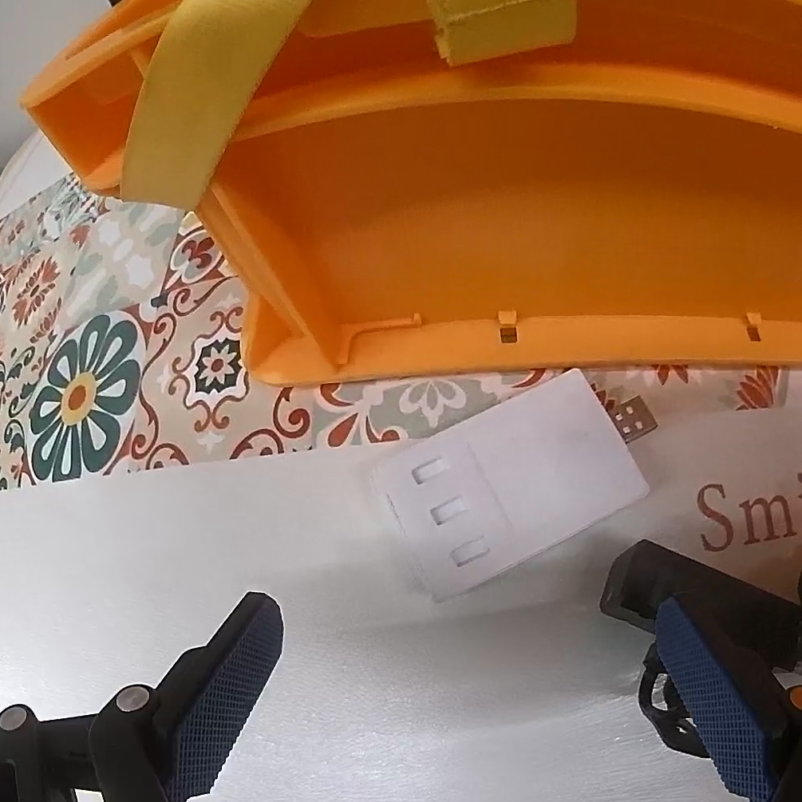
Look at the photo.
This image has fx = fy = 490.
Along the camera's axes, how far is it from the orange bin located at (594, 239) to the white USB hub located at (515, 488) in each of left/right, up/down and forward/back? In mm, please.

Left by 21 millimeters, then down by 71 millimeters, then forward by 25 millimeters

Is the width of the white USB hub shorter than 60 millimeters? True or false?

True

